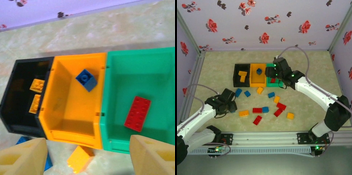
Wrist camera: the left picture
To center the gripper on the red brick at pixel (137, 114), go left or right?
right

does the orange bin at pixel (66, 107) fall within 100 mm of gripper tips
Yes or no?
no

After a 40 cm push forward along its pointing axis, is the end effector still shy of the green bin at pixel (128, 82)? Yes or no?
no

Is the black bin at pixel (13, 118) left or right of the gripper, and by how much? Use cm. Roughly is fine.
left 18 cm

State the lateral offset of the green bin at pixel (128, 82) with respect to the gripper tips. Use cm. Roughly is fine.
right 9 cm

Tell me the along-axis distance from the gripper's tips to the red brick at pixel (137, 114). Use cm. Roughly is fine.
15 cm

